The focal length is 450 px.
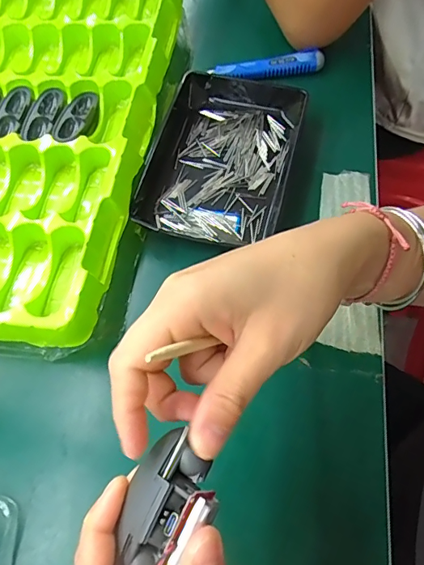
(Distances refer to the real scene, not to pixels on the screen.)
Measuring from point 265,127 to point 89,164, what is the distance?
0.174 metres

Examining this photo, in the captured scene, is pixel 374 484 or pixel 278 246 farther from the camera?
pixel 374 484

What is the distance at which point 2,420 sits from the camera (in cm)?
35.6

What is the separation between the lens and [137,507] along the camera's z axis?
0.191 m

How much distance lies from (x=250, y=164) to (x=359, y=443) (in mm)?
252

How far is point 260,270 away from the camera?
188mm

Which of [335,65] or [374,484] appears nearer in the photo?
[374,484]

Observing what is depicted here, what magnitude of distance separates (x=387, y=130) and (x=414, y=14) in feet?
0.544

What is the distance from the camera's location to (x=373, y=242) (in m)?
0.217

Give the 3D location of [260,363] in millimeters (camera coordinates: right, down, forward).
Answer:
(20, 33, 187)

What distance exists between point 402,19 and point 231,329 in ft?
1.589

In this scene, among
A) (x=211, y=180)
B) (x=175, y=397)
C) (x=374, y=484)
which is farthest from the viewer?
(x=211, y=180)

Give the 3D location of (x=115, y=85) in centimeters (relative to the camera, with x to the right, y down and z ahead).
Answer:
(-8.4, -17.2, 39.4)

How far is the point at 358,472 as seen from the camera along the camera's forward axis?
0.317 m

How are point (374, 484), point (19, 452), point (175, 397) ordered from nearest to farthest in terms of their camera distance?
point (175, 397), point (374, 484), point (19, 452)

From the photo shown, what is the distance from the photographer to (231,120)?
442 mm

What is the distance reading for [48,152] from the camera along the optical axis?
1.210ft

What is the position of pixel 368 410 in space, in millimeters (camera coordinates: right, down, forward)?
(111, 91, 320)

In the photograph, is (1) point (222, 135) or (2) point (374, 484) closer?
(2) point (374, 484)

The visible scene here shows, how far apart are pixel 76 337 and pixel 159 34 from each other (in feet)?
0.972

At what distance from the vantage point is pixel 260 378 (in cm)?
18.8

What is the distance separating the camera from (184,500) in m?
0.186

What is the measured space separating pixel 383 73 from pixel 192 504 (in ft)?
1.852
